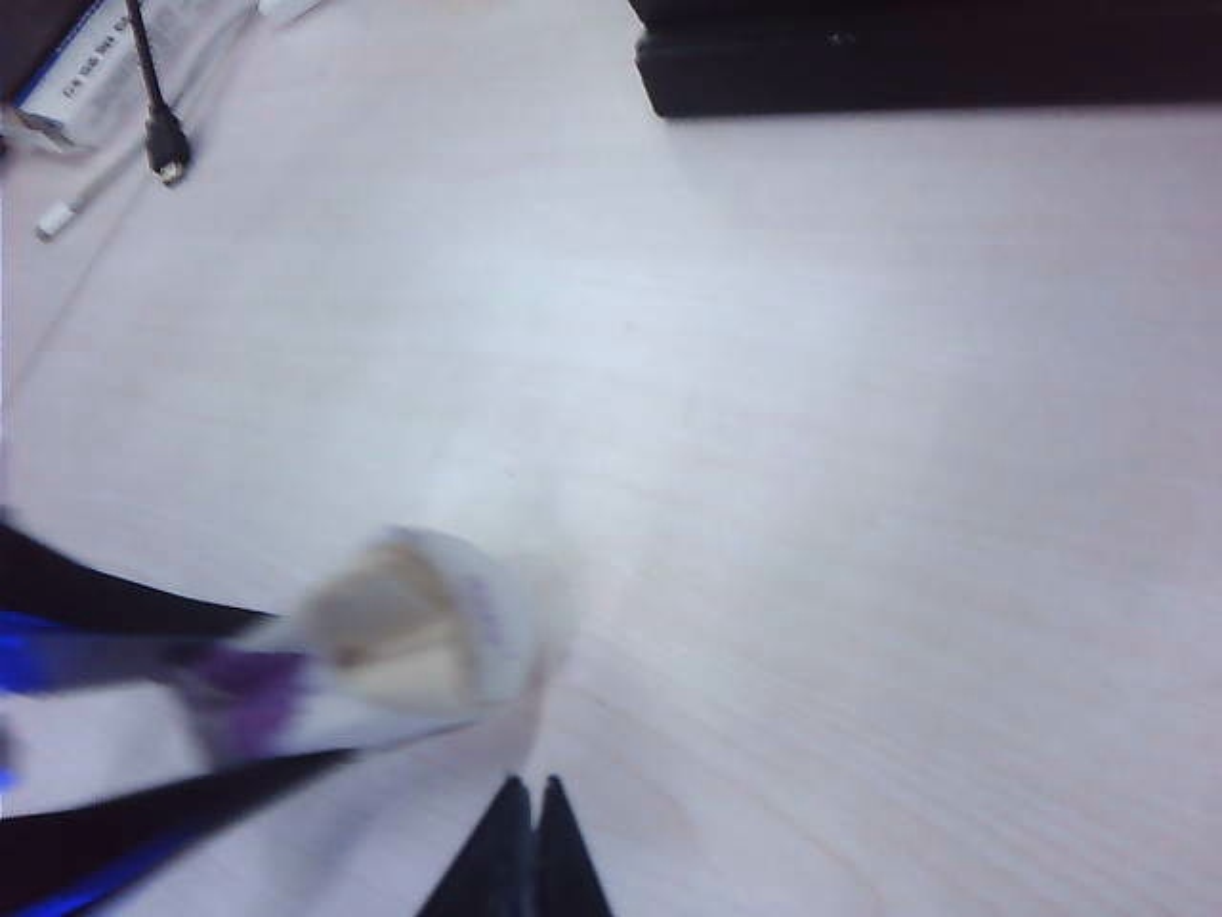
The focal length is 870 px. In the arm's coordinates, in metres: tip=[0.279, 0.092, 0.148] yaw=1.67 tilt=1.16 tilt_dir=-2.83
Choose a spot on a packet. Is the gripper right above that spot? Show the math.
Packet: pixel (392, 652)
Where the gripper would land: (824, 903)
Error right in the image ~ -0.075 m
Error up in the image ~ 0.045 m
Image right, in the arm's axes = (cos(yaw), sin(yaw)) = (cos(1.67), sin(1.67)) = (-0.099, 0.995)
Image up, in the arm's axes = (-sin(yaw), cos(yaw)) = (-0.995, -0.099)
Move = error right * image right + error up * image up = -0.075 * (-0.099, 0.995) + 0.045 * (-0.995, -0.099) = (-0.037, -0.079) m
New position = tip + move = (0.279, 0.092) + (-0.037, -0.079) = (0.242, 0.013) m
Distance to move = sqrt((-0.037)**2 + (-0.079)**2) = 0.087 m
Lined up (within 0.02 m)? 0.087 >= 0.02, so no
